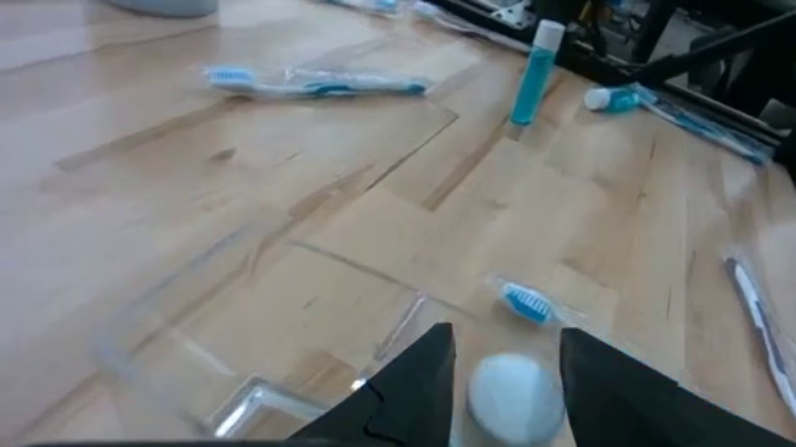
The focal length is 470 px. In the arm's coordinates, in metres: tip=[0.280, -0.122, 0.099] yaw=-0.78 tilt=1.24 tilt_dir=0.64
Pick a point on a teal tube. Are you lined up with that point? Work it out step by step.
Teal tube: pixel (502, 431)
Going straight down, the gripper lands at: (498, 358)
Error right in the image ≈ 0.001 m
Error up in the image ≈ -0.017 m
Image right, in the arm's axes = (cos(yaw), sin(yaw)) = (cos(-0.78), sin(-0.78)) = (0.711, -0.703)
Image up, in the arm's axes = (-sin(yaw), cos(yaw)) = (0.703, 0.711)
Move = error right * image right + error up * image up = 0.001 * (0.711, -0.703) + (-0.017) * (0.703, 0.711) = (-0.011, -0.013) m
Target = tip + move = (0.280, -0.122) + (-0.011, -0.013) = (0.269, -0.135) m
Distance to move = sqrt((-0.011)^2 + (-0.013)^2) = 0.017 m
Lined up (within 0.02 m)? 0.017 < 0.02, so yes
